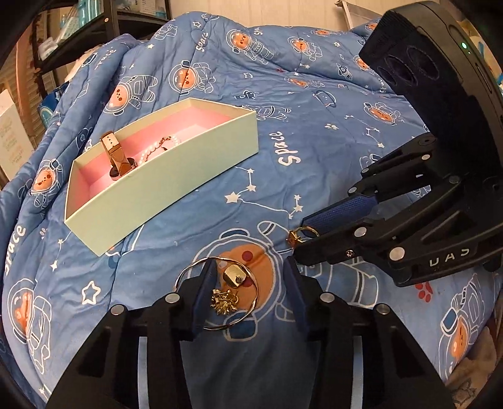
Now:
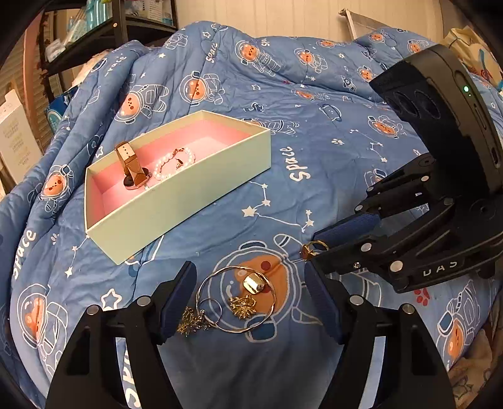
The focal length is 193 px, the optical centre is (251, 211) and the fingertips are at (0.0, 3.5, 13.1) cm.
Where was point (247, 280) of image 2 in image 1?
[227, 272]
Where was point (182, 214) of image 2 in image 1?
[163, 201]
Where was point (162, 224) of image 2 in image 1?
[143, 213]
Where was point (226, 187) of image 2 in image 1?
[210, 172]
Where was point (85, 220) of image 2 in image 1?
[65, 209]
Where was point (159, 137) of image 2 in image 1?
[146, 126]
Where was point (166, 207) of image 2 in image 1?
[147, 194]
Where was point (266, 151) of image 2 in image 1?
[252, 134]
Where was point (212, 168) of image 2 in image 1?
[194, 153]
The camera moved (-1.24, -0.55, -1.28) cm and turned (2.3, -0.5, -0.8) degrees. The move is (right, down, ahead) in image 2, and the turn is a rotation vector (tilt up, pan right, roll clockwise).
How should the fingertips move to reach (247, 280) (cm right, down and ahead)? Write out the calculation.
Same point in image 1: (227, 272)
Lens distortion: small
Corrected for the turn = (227, 272) rotated by (-2.3, 0.5, 0.8) degrees = (227, 280)
Disparity in x = 227 - 247 = -20 px
Pixels from centre = 227 - 251 = -24 px
Depth = (focal length * move right - pixels from centre * move ahead) / disparity = (193 * (-1.24) - (-24) * (-1.28)) / (-20) = (-239.32 - 30.72) / (-20) = -270.04 / (-20) = 13.5 cm
Right of the camera ≈ -0.3 cm
Down from the camera ≈ 5.0 cm
Offset = (right, down, depth) - fingertips = (-0.3, 5.0, 13.5) - (0.0, 3.5, 13.1) = (-0.3, 1.5, 0.4) cm
Would closing now pinch that exact spot? maybe
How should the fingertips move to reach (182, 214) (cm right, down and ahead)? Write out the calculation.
Same point in image 1: (163, 201)
Lens distortion: too large to triangulate
Depth ≈ 16.8 cm
Right of the camera ≈ -6.3 cm
Down from the camera ≈ 0.2 cm
Offset = (right, down, depth) - fingertips = (-6.3, 0.2, 16.8) - (0.0, 3.5, 13.1) = (-6.3, -3.3, 3.7) cm
Would closing now pinch that exact spot? no
